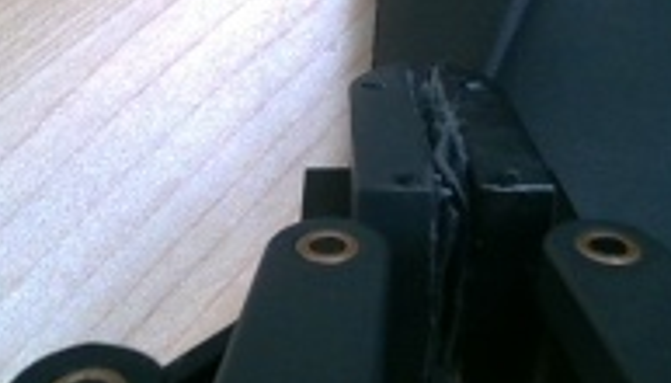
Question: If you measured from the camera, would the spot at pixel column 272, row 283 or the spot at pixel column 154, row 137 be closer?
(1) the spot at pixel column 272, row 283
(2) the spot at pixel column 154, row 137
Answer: (1) the spot at pixel column 272, row 283

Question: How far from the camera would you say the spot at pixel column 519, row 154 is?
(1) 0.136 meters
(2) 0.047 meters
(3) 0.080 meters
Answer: (3) 0.080 meters

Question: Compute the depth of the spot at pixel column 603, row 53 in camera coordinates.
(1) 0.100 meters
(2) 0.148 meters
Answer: (2) 0.148 meters

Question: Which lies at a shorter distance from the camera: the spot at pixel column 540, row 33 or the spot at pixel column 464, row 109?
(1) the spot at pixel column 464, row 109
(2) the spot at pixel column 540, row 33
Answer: (1) the spot at pixel column 464, row 109

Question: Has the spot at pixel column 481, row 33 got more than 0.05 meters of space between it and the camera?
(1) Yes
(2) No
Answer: (1) Yes

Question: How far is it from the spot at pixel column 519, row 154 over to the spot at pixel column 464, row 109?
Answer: 0.011 meters

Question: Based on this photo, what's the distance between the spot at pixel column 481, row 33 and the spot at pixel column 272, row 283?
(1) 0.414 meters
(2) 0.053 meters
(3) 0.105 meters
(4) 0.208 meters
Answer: (2) 0.053 meters

